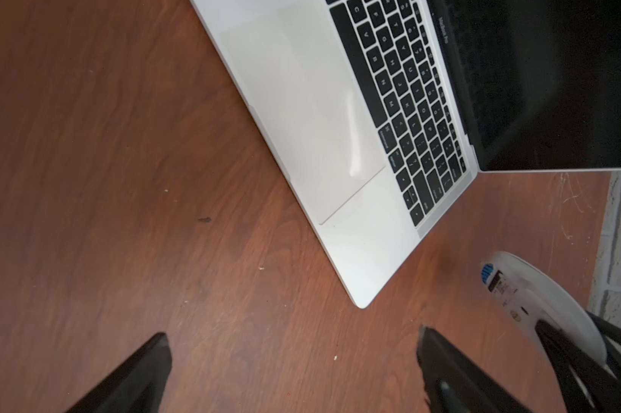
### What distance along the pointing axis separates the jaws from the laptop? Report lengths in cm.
about 19.9 centimeters

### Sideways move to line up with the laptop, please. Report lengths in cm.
right: 11.1 centimeters

